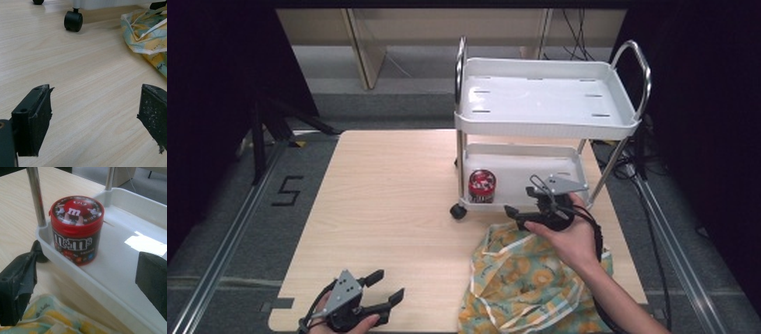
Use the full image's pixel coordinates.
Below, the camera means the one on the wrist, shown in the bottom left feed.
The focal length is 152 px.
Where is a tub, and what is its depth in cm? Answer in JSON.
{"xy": [76, 229], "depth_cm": 17.0}
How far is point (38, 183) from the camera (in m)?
0.18
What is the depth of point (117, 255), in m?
0.24
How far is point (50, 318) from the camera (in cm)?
19.2
